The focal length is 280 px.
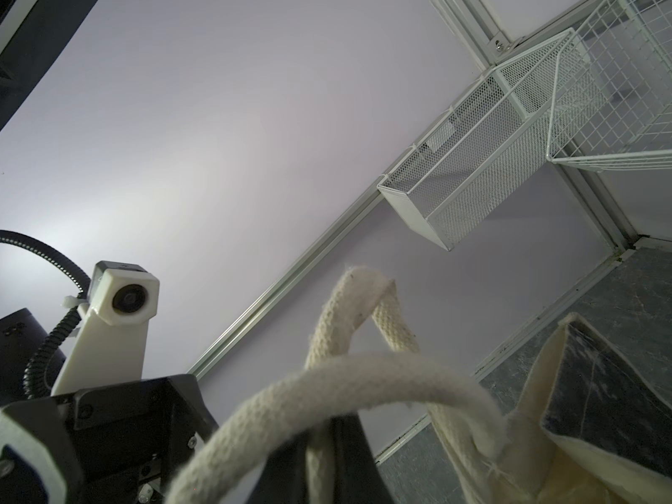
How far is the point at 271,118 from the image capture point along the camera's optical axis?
493 mm

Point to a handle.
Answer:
(368, 371)

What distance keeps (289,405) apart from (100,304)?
176 millimetres

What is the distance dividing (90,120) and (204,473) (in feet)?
2.08

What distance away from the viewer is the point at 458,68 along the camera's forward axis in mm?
500

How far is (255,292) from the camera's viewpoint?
0.56 meters

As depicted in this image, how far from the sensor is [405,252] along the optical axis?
1.875 feet

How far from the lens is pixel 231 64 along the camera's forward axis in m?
0.47

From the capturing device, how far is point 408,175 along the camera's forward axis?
0.50 m

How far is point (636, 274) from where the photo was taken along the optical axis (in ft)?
1.64

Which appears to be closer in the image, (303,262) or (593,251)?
(303,262)

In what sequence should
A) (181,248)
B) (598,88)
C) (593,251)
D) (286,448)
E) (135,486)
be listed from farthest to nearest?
(593,251) > (181,248) > (598,88) > (135,486) > (286,448)

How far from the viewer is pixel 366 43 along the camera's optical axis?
47.9cm

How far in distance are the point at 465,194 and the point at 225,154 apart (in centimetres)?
40.1

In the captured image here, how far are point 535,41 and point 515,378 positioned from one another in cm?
49.8

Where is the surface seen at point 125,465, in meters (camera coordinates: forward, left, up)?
(0.176, 0.135, -0.128)

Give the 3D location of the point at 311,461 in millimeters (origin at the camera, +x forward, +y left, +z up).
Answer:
(70, 6, -48)

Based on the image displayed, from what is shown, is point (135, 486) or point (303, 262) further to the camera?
point (303, 262)
